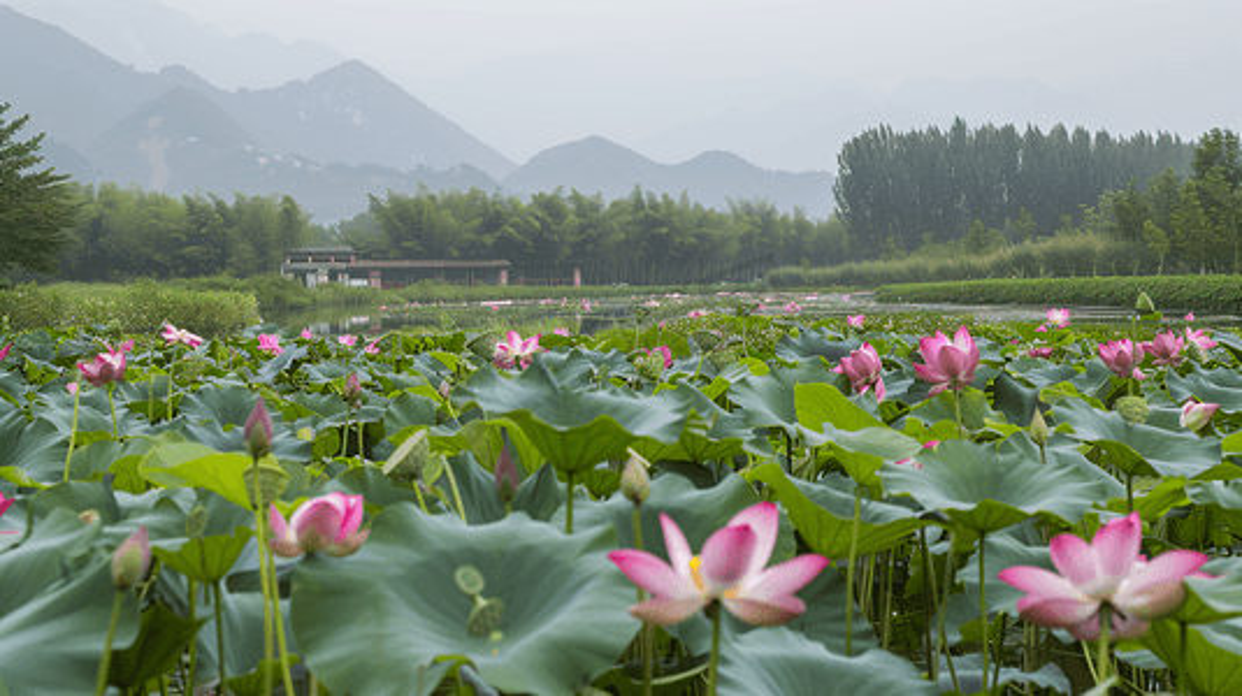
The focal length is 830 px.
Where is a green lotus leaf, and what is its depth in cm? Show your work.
Location: (574, 416)
Endpoints: (453, 393), (679, 435)
Size in pixels = sqrt((679 - 453)^2 + (435 - 393)^2) = 230 px
Actual size: about 45.0 cm
Distance from the camera = focal length * actual size / size in pixels = 830 * 45.0 / 230 = 162.4 cm
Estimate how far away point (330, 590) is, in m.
1.57
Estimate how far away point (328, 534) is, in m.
1.57
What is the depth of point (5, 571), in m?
1.57
